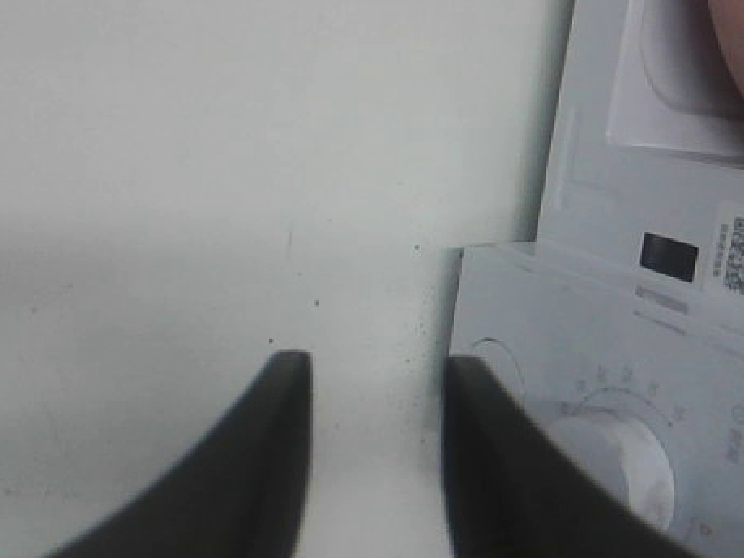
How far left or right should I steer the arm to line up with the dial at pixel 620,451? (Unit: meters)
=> right: 0.064 m
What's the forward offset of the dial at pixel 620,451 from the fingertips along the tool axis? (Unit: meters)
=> 0.076 m
